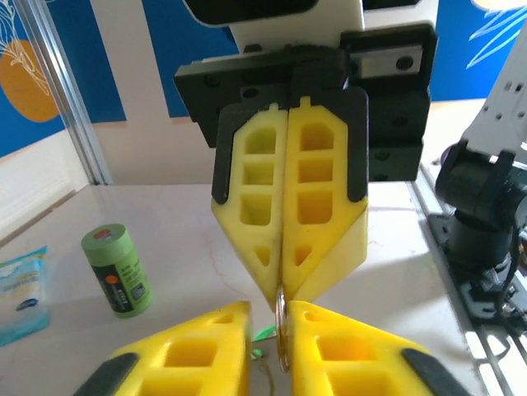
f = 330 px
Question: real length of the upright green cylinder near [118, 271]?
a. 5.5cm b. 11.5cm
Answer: b. 11.5cm

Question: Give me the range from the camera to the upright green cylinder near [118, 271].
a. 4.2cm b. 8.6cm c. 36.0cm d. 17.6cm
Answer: c. 36.0cm

